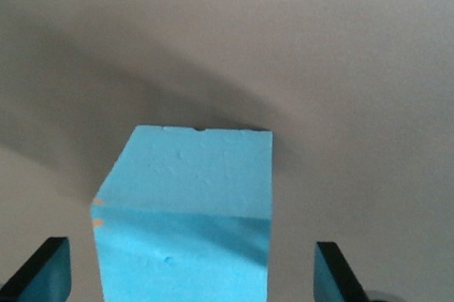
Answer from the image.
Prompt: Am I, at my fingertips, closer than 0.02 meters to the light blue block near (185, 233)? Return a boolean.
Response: False

